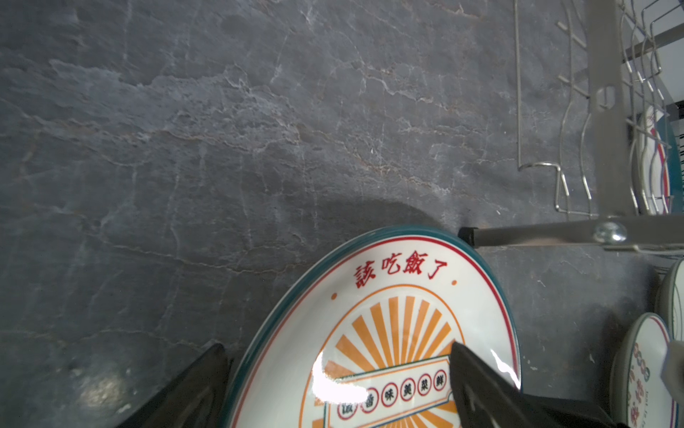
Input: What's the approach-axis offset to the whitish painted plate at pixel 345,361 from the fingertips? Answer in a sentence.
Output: In the gripper's forward direction, the gap from the tips to the whitish painted plate at pixel 345,361 measures 1.9 cm.
